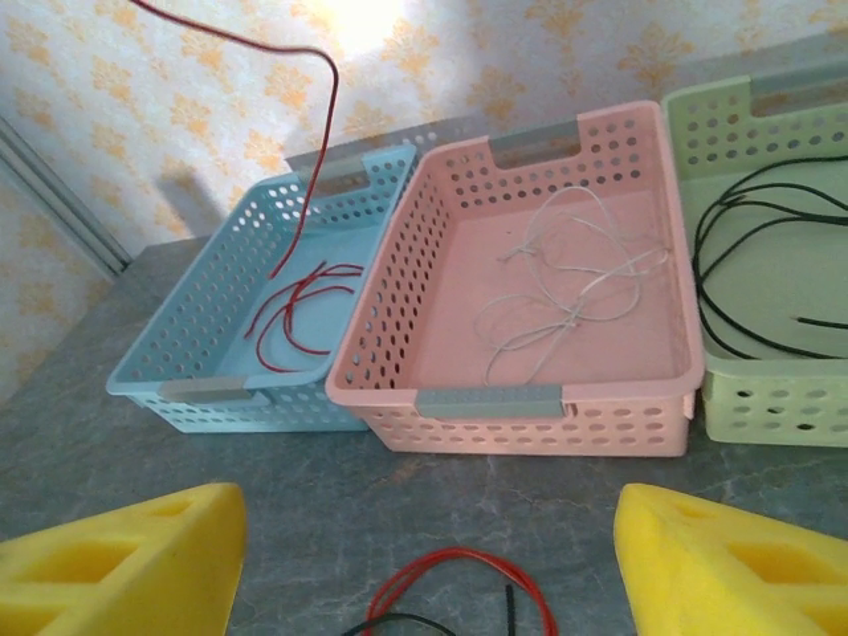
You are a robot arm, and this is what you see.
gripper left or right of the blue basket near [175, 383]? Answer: Right.
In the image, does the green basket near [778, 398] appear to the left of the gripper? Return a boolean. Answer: False
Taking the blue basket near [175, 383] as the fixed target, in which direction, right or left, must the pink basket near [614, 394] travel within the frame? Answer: Left.
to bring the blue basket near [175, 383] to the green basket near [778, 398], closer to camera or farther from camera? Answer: Closer.
